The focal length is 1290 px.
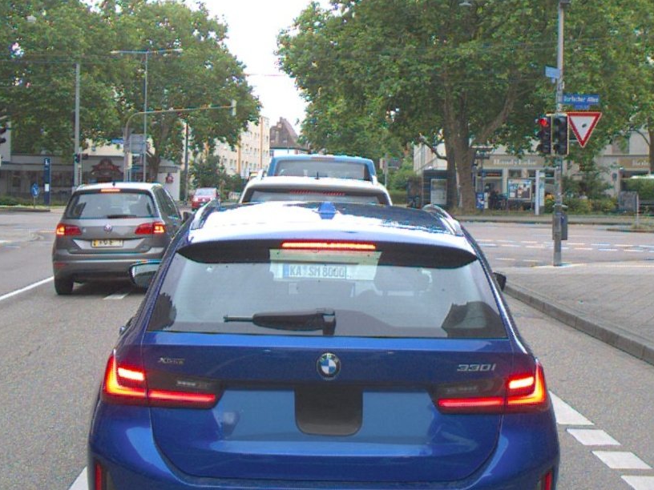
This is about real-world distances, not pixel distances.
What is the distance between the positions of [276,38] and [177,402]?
70.9 metres

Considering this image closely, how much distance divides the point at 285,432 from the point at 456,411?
58cm

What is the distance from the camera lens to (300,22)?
2920 inches

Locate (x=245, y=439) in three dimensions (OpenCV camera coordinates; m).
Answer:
(-0.27, 0.62, 4.36)

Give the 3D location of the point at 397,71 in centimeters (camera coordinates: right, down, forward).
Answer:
(377, -875, 6813)

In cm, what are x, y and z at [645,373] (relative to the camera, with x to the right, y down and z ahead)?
(280, 108, 1139)

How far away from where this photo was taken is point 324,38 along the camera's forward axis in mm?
71680

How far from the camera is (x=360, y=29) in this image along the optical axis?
71766 millimetres

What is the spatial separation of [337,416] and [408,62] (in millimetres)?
65265

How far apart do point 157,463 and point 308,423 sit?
0.55m

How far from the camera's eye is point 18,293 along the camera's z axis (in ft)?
63.5

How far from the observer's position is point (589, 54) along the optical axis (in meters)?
67.0

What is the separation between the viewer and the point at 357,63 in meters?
69.3

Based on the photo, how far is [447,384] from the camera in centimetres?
433

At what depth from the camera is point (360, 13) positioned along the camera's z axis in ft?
247

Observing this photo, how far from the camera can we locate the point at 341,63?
7041cm

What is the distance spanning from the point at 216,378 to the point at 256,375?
0.42 ft

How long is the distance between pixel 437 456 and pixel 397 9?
66.8 m
